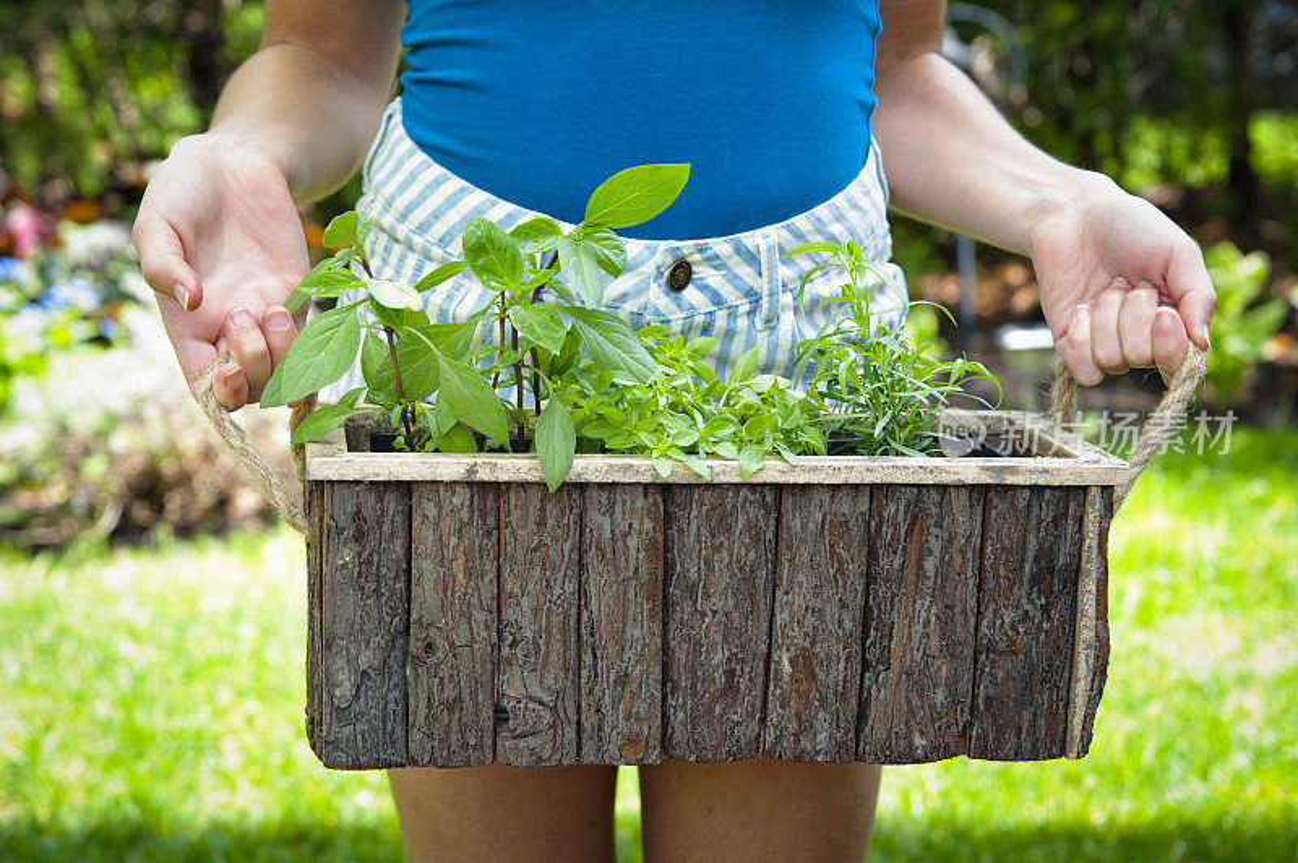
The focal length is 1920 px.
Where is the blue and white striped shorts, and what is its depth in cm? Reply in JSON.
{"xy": [641, 294], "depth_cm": 105.5}
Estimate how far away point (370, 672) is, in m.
0.940
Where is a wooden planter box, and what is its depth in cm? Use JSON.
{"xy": [709, 607], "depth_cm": 95.1}
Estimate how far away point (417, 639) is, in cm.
94.0
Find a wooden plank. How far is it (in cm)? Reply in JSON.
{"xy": [722, 472], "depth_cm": 93.2}
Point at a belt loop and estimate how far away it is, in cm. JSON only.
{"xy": [769, 279], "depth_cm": 107.1}
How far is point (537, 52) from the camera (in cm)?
106.1
